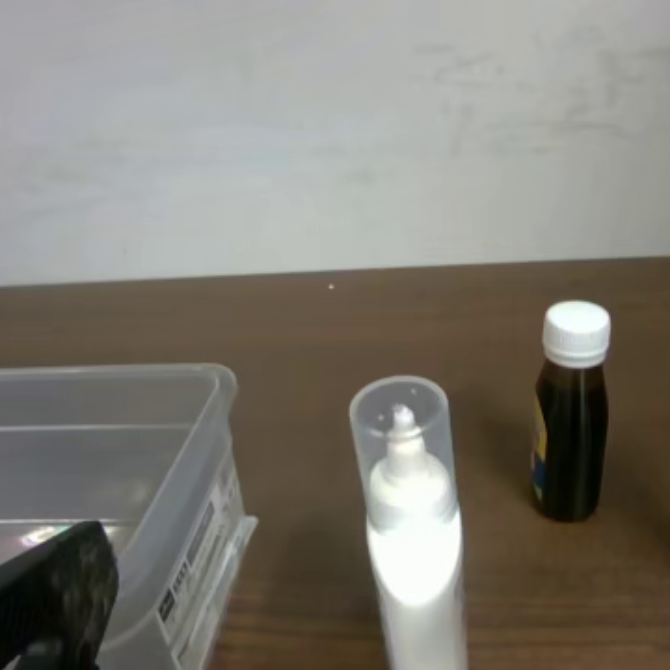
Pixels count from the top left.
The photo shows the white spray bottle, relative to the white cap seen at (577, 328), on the left.
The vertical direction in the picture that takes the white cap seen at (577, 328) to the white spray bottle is down.
